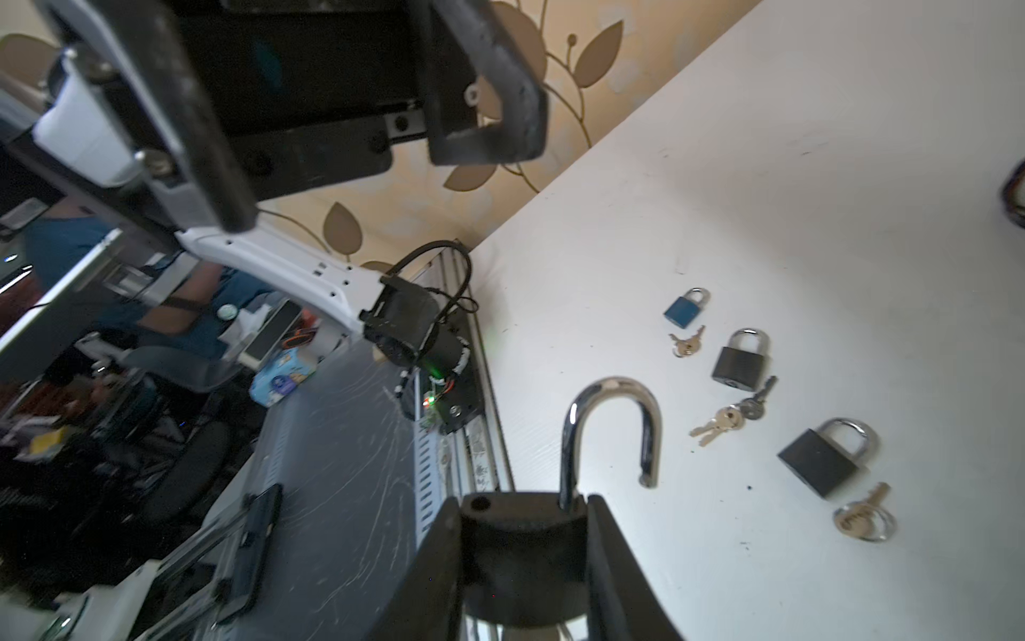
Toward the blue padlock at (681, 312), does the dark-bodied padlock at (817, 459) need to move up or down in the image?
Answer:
up
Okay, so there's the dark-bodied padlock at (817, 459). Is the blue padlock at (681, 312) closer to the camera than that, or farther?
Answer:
farther
